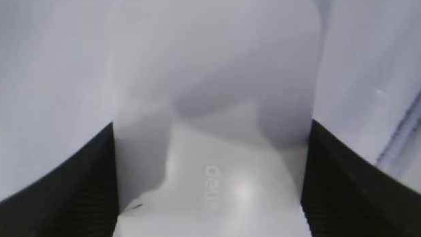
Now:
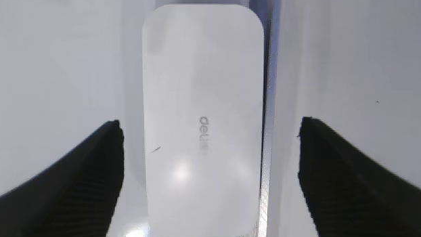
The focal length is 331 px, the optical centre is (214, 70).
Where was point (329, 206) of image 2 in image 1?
on the gripper
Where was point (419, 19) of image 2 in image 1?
out of view
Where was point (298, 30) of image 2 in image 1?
out of view
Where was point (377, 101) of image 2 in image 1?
out of view
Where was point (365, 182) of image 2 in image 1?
on the gripper
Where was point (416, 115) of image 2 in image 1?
out of view
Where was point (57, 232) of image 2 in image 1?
on the gripper
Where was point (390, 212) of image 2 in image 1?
on the gripper
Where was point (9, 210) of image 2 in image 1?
on the gripper
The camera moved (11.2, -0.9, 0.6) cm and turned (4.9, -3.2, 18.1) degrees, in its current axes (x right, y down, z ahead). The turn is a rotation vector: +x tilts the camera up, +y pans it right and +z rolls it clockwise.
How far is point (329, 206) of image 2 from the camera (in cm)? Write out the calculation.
Same point in image 1: it moves with the camera, so can't triangulate
Estimated depth ~ 9.6 cm
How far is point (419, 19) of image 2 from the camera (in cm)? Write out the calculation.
Same point in image 1: out of view, so can't triangulate
Estimated depth ~ 20.3 cm
